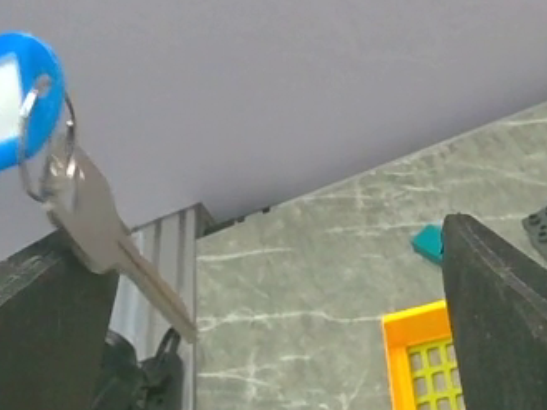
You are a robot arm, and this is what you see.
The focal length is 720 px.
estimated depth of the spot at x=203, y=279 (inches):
28.5
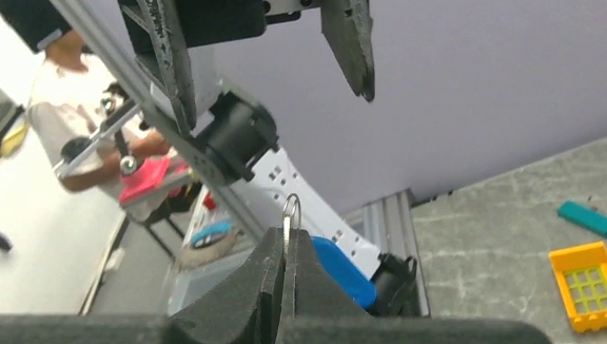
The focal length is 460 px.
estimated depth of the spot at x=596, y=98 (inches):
28.8
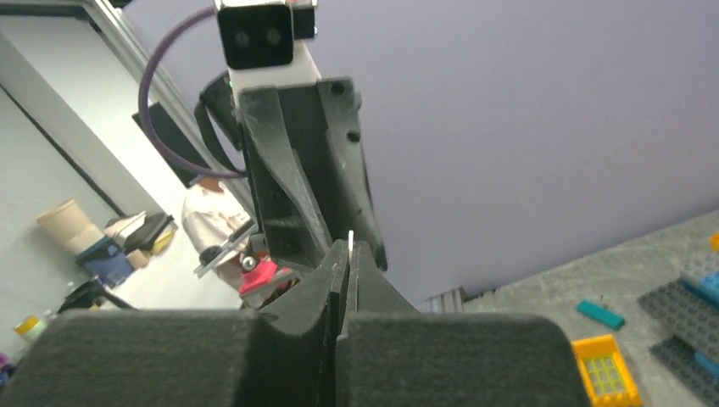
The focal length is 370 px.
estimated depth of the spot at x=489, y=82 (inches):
26.6
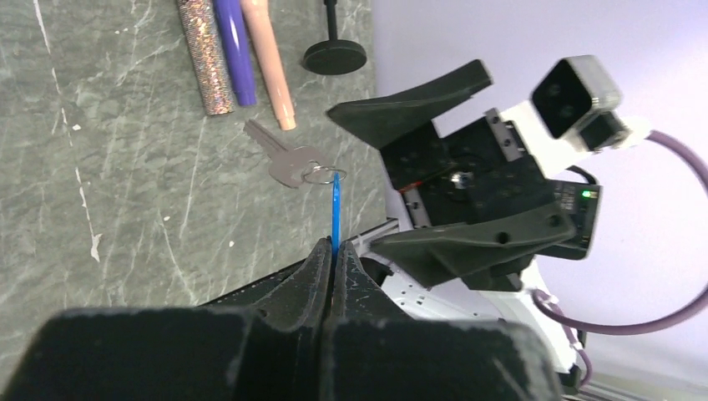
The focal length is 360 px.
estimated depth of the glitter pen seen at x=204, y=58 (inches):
18.4
